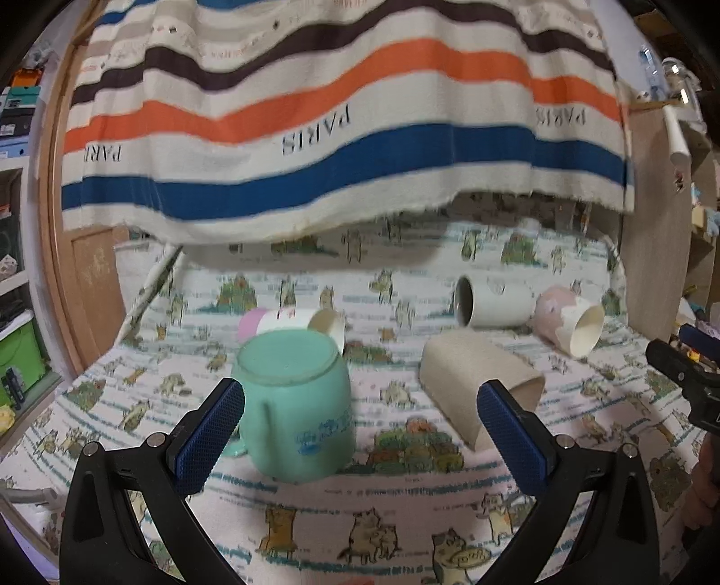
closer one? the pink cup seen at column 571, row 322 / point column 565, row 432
Point column 565, row 432
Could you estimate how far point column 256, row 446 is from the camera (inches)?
6.3 inches
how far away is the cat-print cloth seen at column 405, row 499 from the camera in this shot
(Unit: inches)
6.0 inches
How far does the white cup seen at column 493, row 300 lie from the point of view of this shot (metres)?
0.364 metres
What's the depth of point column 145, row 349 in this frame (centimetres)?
32.7 centimetres
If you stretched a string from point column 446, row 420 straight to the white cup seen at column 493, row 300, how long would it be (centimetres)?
21.1 centimetres
